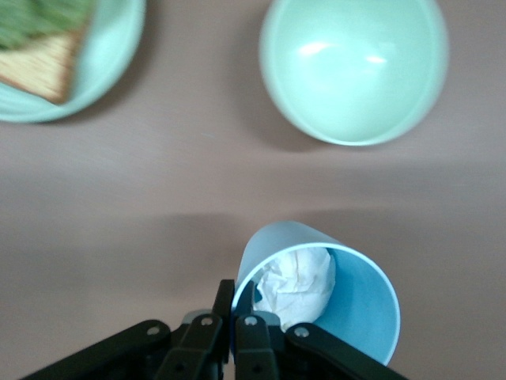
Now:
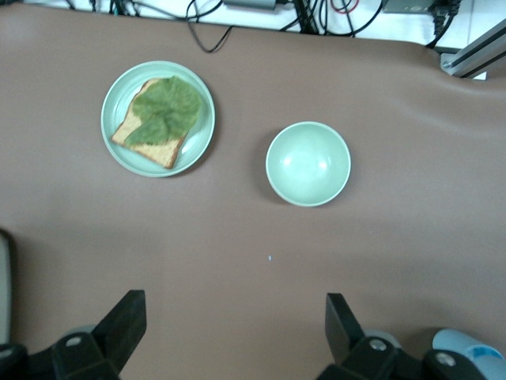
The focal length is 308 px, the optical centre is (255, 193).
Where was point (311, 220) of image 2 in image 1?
[359, 174]
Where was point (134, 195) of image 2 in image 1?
[2, 170]
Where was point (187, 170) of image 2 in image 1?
[102, 104]
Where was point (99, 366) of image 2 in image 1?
on the gripper
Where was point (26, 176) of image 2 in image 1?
out of view
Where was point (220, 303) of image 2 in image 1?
hidden
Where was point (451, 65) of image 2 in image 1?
out of view
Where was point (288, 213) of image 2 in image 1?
[315, 166]
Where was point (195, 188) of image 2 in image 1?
[126, 139]
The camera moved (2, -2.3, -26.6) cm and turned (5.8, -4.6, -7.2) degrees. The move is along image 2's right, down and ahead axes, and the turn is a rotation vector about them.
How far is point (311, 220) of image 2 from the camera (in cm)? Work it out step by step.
Match in image 1: (359, 174)
Lens distortion: small
Corrected for the turn = (359, 174) rotated by (-5.8, 4.6, 7.2) degrees = (387, 220)
Parallax in x = 387 − 311 = 76 px
Pixels from centre = 387 − 255 = 132 px
Depth = (focal length × move right − pixels from centre × move ahead) ÷ parallax = (308 × 2 − 132 × (-26.6)) ÷ 76 = (616 − (-3511.2)) ÷ 76 = 4127.2 ÷ 76 = 54.3 cm
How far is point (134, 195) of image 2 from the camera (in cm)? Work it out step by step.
Match in image 1: (2, 170)
Lens distortion: small
Corrected for the turn = (2, 170) rotated by (-5.8, 4.6, 7.2) degrees = (45, 174)
Parallax in x = 45 − 134 = -89 px
Pixels from centre = 45 − 255 = -210 px
Depth = (focal length × move right − pixels from centre × move ahead) ÷ parallax = (308 × 2 − (-210) × (-26.6)) ÷ (-89) = (616 − 5586) ÷ (-89) = -4970 ÷ (-89) = 55.8 cm
